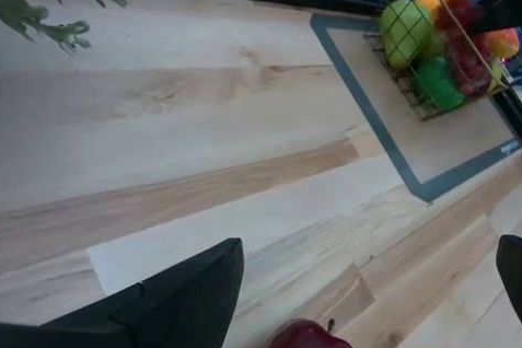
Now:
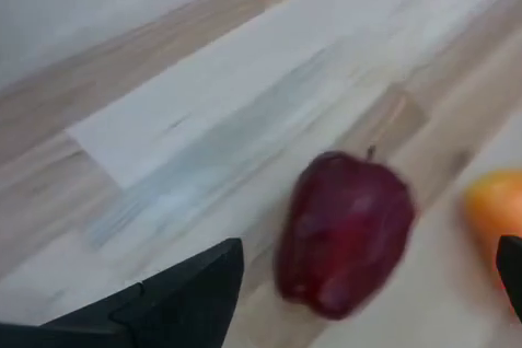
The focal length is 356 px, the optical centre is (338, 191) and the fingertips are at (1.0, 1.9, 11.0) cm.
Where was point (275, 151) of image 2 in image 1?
[253, 303]
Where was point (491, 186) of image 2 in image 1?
out of view
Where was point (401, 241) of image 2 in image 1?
out of view
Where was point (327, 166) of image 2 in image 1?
[299, 334]
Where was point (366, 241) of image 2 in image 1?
out of view
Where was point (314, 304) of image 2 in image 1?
out of view
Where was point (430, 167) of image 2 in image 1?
[369, 343]
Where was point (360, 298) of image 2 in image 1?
out of view
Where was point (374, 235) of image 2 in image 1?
out of view
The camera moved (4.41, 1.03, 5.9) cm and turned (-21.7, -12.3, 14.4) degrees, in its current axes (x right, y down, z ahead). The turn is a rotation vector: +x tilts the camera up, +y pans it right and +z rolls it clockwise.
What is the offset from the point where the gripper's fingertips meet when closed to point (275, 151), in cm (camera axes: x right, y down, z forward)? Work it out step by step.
Same point in image 1: (253, 303)
Lens distortion: small
Without the rotation = (253, 303) rotated by (21.7, 12.3, -14.4) degrees = (345, 172)
Disparity in x = 345 - 275 = 70 px
Pixels from centre = 345 - 338 = 7 px
Depth = (focal length × move right - pixels from centre × move ahead) / disparity = (356 × 4.41 - 7 × 5.9) / 70 = (1569.96 - 41.3) / 70 = 1528.66 / 70 = 21.8 cm
Right of the camera = (x - centre x) × depth / focal length = (275 - 338) × 21.8 / 356 = -3.9 cm
Down from the camera = (y - centre y) × depth / focal length = (151 - 191) × 21.8 / 356 = -2.4 cm
From the fingertips = (right, down, depth) - fingertips = (-3.9, -2.4, 21.8) - (1.0, 1.9, 11.0) = (-4.9, -4.3, 10.8) cm
If I closed now, would that point be between the fingertips? no
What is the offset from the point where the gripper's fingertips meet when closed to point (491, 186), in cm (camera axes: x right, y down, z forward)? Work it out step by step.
Same point in image 1: out of view, so can't triangulate
Depth by eye ≈ 22.9 cm
Right of the camera = (x - centre x) × depth / focal length = (491 - 338) × 22.9 / 356 = 9.8 cm
Down from the camera = (y - centre y) × depth / focal length = (186 - 191) × 22.9 / 356 = -0.3 cm
From the fingertips = (right, down, depth) - fingertips = (9.8, -0.3, 22.9) - (1.0, 1.9, 11.0) = (8.8, -2.2, 11.9) cm
If I closed now, would that point be between the fingertips? no
